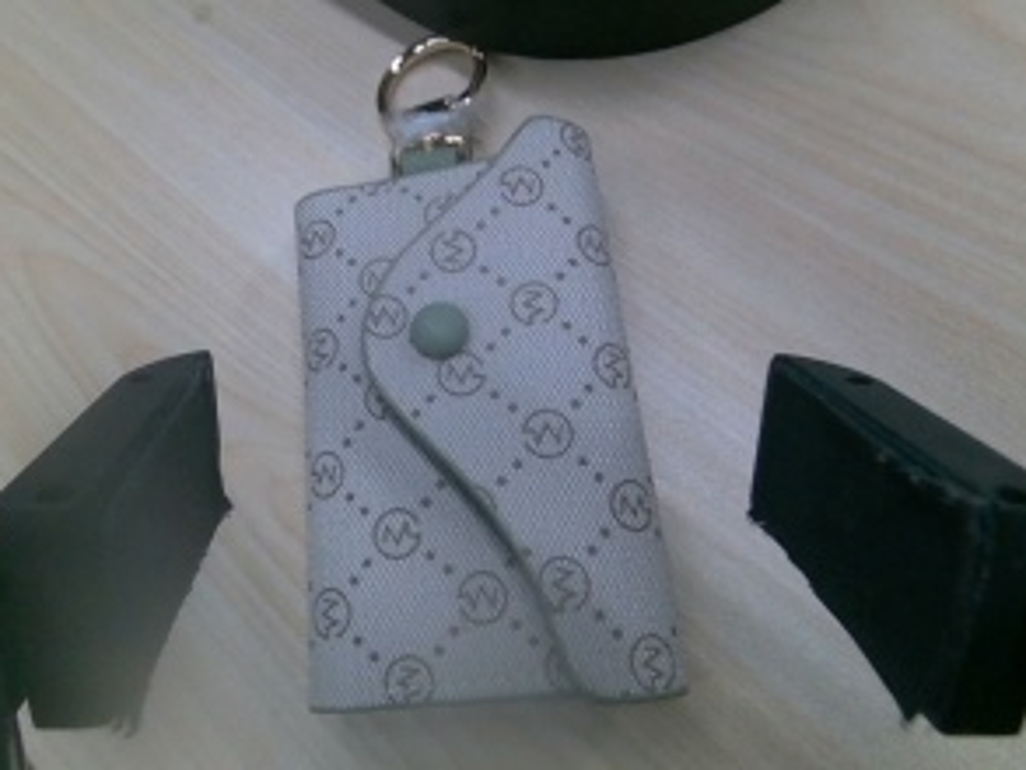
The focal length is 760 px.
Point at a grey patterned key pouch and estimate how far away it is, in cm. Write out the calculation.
Location: (488, 558)
Edges: (477, 161), (497, 696)
Span in the image = √((497 − 477)² + (696 − 161)²) = 535 px
Physical span ≈ 9.9 cm
Depth = focal length × physical span / span in the image = 760 × 9.9 / 535 = 14.1 cm
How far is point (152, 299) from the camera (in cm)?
18.5
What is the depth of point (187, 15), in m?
0.212
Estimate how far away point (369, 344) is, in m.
0.137
